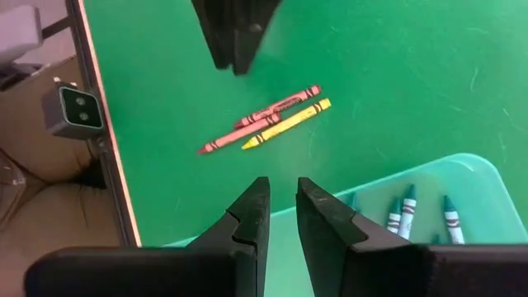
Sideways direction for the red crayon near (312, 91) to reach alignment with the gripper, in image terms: left.
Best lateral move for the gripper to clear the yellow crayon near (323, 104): left.
